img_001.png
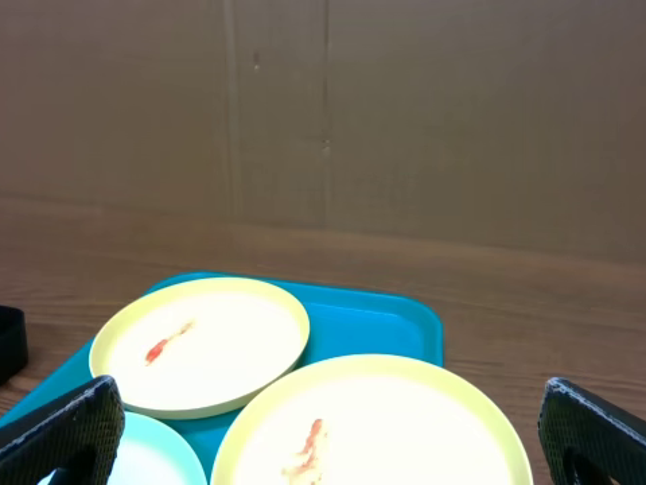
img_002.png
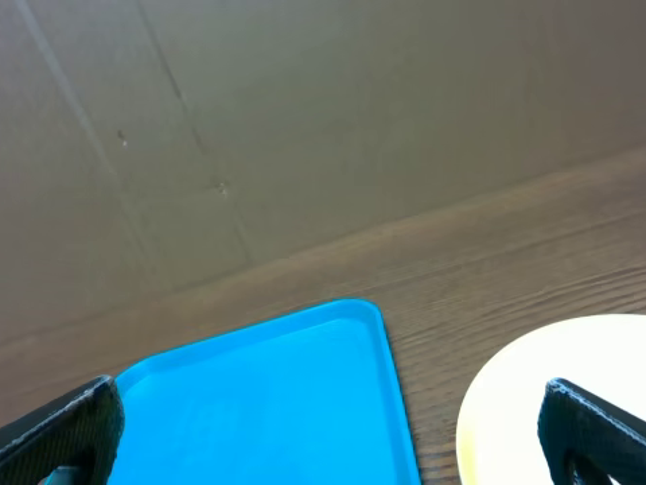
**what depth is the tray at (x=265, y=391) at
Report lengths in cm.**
39.1 cm

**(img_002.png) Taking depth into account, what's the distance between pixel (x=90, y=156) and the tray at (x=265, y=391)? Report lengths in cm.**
42.5 cm

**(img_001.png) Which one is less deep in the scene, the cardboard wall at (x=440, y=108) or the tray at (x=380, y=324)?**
The tray

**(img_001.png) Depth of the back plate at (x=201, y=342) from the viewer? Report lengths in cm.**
40.2 cm

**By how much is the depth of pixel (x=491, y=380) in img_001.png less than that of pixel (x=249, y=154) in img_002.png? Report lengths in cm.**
23.5 cm

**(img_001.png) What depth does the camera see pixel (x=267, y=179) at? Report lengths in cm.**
65.8 cm

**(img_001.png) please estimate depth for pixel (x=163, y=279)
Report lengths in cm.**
52.2 cm

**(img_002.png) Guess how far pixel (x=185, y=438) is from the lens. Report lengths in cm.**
37.2 cm

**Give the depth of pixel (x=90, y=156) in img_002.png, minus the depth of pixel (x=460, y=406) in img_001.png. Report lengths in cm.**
29.3 cm

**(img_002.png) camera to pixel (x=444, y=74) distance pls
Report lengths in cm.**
55.1 cm

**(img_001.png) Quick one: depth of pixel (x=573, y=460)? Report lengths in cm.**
8.2 cm

